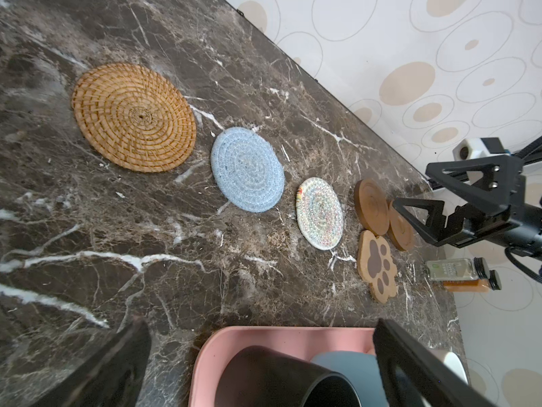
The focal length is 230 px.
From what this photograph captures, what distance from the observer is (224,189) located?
0.254 metres

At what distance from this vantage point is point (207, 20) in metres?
0.310

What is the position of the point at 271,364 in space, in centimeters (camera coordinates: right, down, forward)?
(0.0, 12.5, 18.9)

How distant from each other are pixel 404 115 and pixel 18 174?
694 mm

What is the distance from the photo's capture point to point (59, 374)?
0.146 meters

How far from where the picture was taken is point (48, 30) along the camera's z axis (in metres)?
0.189

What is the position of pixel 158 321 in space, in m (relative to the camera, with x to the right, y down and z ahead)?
(-0.096, 0.094, 0.189)

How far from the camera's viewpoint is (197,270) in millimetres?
220

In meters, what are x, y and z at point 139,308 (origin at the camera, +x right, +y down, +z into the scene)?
(-0.109, 0.080, 0.183)

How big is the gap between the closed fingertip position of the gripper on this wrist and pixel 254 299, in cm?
16.7

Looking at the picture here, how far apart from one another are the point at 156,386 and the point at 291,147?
0.308 m

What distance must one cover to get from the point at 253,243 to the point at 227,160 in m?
0.095

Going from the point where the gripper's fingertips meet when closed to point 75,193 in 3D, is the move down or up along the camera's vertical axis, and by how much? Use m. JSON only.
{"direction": "up", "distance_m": 0.058}

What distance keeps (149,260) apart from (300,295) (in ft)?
0.611

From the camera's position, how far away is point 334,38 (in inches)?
16.98

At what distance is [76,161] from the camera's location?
0.180 m

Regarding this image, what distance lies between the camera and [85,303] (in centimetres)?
16.3

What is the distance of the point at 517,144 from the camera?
64.6 centimetres

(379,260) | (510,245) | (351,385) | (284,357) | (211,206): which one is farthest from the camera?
(379,260)

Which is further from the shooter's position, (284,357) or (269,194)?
(269,194)

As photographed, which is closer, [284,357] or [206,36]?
[284,357]

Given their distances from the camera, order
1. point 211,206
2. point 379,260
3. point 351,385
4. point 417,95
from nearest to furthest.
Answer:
point 351,385 < point 211,206 < point 379,260 < point 417,95

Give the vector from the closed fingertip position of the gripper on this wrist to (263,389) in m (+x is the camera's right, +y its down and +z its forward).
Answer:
(-0.001, 0.078, 0.076)

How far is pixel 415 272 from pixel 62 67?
2.176 ft

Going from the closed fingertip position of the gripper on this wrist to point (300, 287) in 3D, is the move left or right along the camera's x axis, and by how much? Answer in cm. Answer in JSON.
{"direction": "right", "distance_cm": 4.2}

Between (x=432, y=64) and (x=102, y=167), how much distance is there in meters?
0.591
